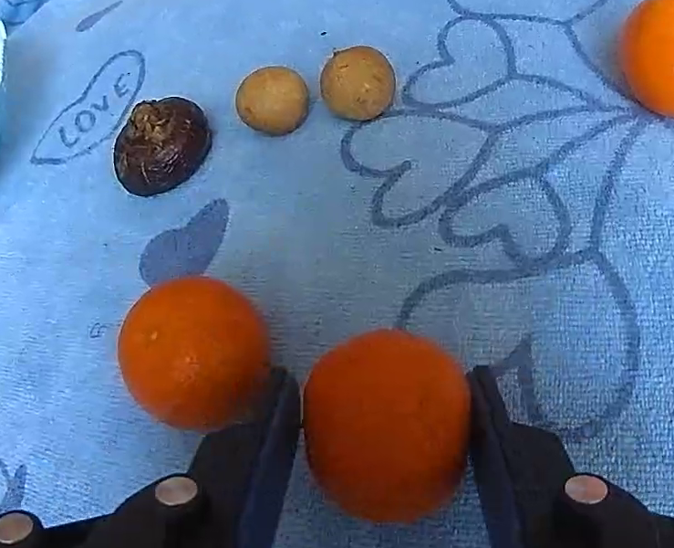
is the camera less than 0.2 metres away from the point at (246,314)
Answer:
Yes
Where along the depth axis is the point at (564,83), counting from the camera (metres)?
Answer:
~0.170 metres
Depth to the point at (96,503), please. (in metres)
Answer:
~0.139 metres
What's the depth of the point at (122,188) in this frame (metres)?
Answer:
~0.214 metres
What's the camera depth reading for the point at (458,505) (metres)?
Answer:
~0.114 metres
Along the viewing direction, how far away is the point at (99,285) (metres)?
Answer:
~0.187 metres
